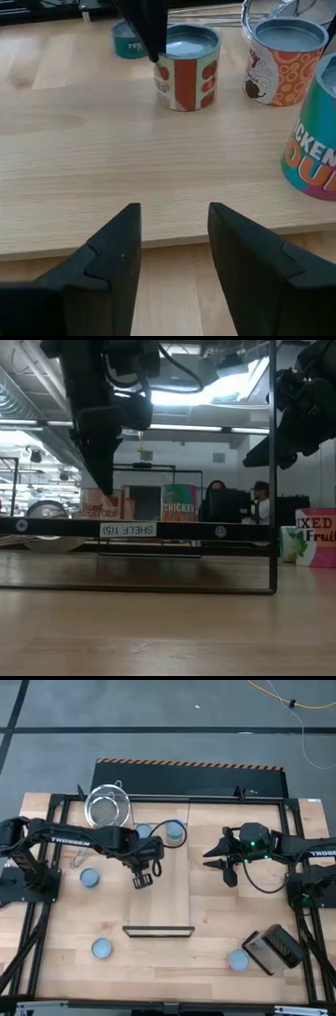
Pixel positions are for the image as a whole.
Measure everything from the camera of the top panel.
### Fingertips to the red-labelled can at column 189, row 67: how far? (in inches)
7.3 inches

